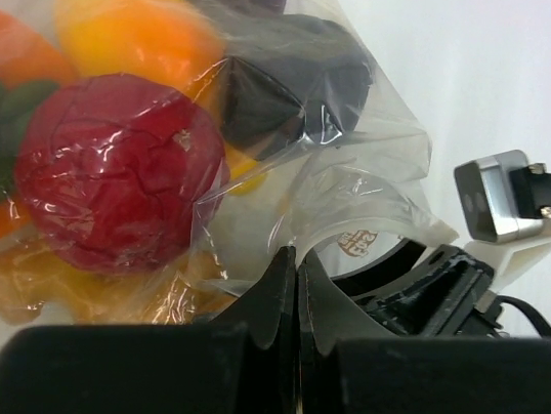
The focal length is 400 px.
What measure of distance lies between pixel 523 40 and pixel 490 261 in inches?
13.99

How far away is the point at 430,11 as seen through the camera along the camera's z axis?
32.3cm

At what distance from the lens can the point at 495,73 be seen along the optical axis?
0.380 meters

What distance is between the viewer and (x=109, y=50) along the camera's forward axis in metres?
0.173

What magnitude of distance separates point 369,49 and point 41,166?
0.751 feet

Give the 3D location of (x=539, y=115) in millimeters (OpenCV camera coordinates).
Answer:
(298, -104, 435)

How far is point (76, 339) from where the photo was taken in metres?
0.035

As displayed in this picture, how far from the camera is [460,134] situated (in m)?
0.353

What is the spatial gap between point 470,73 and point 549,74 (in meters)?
0.164

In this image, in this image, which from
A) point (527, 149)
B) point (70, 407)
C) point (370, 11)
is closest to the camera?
point (70, 407)

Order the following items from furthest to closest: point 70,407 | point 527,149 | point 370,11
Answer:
point 527,149
point 370,11
point 70,407

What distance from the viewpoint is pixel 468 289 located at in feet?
0.486

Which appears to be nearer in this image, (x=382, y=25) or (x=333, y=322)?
(x=333, y=322)

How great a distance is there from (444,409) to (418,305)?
0.135 m

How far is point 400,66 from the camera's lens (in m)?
0.307

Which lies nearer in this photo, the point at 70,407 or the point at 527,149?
the point at 70,407

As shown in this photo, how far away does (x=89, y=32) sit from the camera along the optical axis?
0.174 m

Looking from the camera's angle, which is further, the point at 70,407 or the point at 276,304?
the point at 276,304

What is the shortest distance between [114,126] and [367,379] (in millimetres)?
150

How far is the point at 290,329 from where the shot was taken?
0.274 ft

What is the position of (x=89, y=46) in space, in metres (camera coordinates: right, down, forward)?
(-0.079, -0.068, 0.173)

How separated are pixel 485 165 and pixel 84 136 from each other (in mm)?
167

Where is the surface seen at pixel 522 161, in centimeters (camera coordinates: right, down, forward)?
(11.0, -2.0, 17.2)
